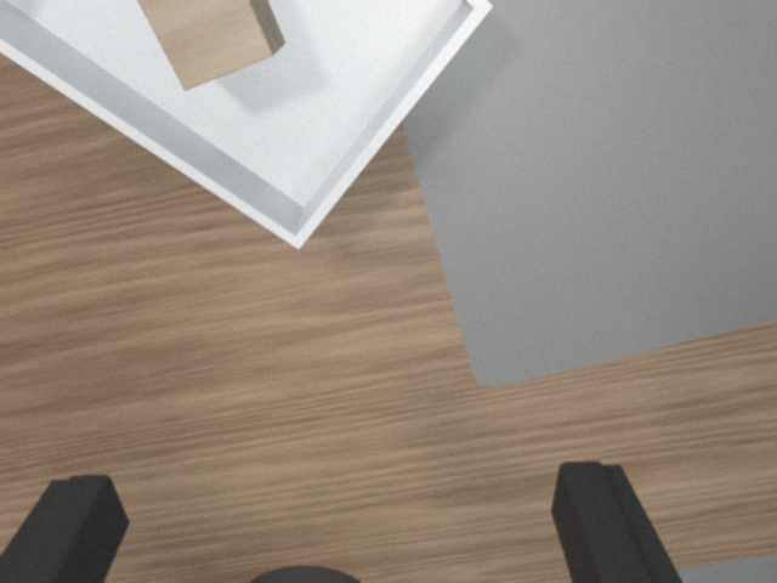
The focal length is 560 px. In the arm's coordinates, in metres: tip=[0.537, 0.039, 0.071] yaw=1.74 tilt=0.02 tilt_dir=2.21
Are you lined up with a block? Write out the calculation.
Block: pixel (213, 35)
Spot straight below the gripper: (355, 203)
Offset right in the image ≈ -0.037 m
Offset up in the image ≈ 0.068 m
Image right, in the arm's axes = (cos(yaw), sin(yaw)) = (cos(1.74), sin(1.74)) = (-0.168, 0.986)
Image up, in the arm's axes = (-sin(yaw), cos(yaw)) = (-0.986, -0.168)
Move = offset right * image right + offset up * image up = -0.037 * (-0.168, 0.986) + 0.068 * (-0.986, -0.168) = (-0.061, -0.048) m
Target = tip + move = (0.537, 0.039) + (-0.061, -0.048) = (0.476, -0.009) m
Distance to move = sqrt((-0.061)^2 + (-0.048)^2) = 0.078 m
Lined up (within 0.02 m)? 0.078 >= 0.02, so no
